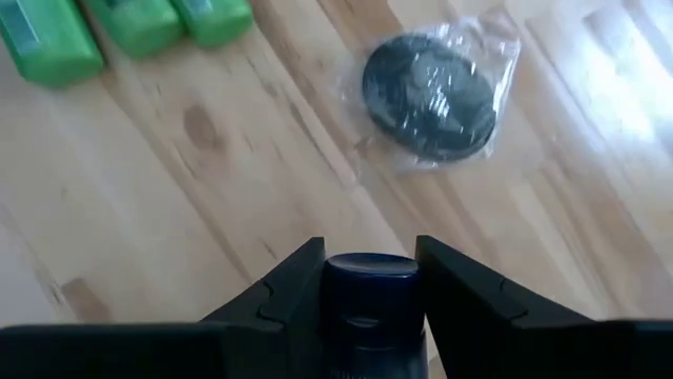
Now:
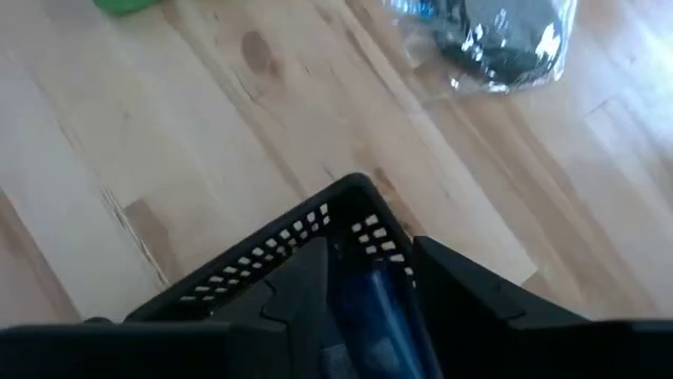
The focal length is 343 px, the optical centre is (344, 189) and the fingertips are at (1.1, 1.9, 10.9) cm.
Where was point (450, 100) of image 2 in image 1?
[388, 176]
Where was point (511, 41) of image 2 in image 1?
[446, 122]
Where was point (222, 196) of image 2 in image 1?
[161, 271]
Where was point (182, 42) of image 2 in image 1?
[122, 115]
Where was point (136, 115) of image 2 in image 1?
[73, 190]
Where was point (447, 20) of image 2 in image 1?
[387, 100]
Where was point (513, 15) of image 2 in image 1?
[449, 95]
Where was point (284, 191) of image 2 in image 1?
[224, 265]
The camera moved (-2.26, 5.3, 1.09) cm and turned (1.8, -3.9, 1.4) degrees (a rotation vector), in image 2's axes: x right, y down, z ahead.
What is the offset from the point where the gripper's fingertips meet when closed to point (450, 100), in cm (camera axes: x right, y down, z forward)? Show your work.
Same point in image 1: (388, 176)
Lens distortion: small
Without the rotation = (388, 176) rotated by (-1.8, 3.9, -1.4) degrees = (412, 185)
Shift in y = 185 - 100 = 85 px
Pixels from centre = 185 - 189 = -4 px
Depth = (focal length × move down - pixels from centre × move ahead) / shift = (343 × 5.3 - (-4) × 1.09) / 85 = (1817.9 - (-4.36)) / 85 = 1822.26 / 85 = 21.4 cm
Right of the camera = (x - centre x) × depth / focal length = (450 - 344) × 21.4 / 343 = 6.6 cm
Down from the camera = (y - centre y) × depth / focal length = (100 - 189) × 21.4 / 343 = -5.6 cm
Offset = (right, down, depth) - fingertips = (6.6, -5.6, 21.4) - (1.1, 1.9, 10.9) = (5.5, -7.5, 10.5) cm
If I closed now, would that point be between the fingertips? no
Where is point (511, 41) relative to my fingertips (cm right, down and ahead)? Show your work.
Same point in image 1: (446, 122)
Lens distortion: small
Without the rotation = (446, 122) rotated by (-1.8, 3.9, -1.4) degrees = (470, 129)
Shift in y = 129 - 41 = 88 px
Pixels from centre = 129 - 189 = -60 px
Depth = (focal length × move down - pixels from centre × move ahead) / shift = (343 × 5.3 - (-60) × 1.09) / 88 = (1817.9 - (-65.4)) / 88 = 1883.3 / 88 = 21.4 cm
Right of the camera ≈ 10.6 cm
Down from the camera ≈ -9.4 cm
Offset = (right, down, depth) - fingertips = (10.6, -9.4, 21.4) - (1.1, 1.9, 10.9) = (9.5, -11.3, 10.5) cm
If I closed now, would that point be between the fingertips? no
